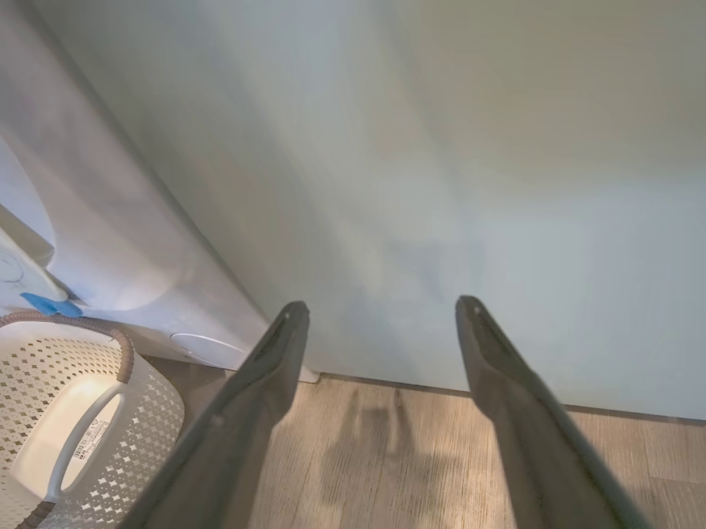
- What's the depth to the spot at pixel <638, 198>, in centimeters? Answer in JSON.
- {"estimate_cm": 13.9}
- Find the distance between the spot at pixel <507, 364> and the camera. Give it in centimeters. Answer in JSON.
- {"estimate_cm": 7.7}
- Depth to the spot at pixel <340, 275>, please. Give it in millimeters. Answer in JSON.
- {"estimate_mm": 242}
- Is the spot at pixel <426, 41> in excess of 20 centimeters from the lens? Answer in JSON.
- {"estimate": false}
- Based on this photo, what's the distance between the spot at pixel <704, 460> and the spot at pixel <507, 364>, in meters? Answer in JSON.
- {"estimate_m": 0.461}
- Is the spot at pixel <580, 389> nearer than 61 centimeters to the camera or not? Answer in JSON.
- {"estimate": true}
